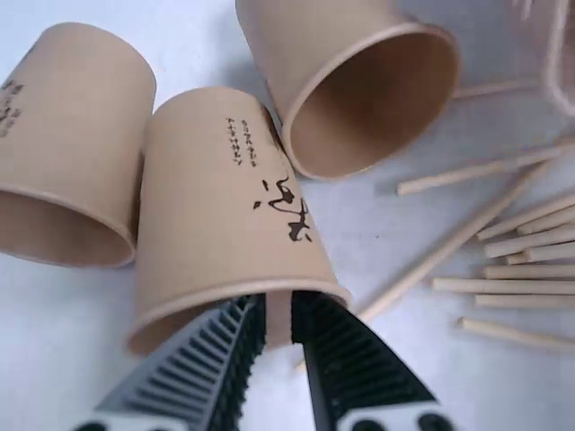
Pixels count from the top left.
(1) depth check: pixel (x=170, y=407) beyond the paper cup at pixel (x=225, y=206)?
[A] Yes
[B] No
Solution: B
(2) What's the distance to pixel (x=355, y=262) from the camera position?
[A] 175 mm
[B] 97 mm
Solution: A
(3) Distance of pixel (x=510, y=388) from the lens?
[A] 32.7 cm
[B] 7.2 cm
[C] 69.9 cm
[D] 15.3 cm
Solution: D
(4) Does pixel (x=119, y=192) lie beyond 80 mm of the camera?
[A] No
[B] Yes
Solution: B
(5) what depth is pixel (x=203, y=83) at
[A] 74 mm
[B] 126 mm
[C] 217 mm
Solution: C
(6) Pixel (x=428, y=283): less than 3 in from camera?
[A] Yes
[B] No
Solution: B
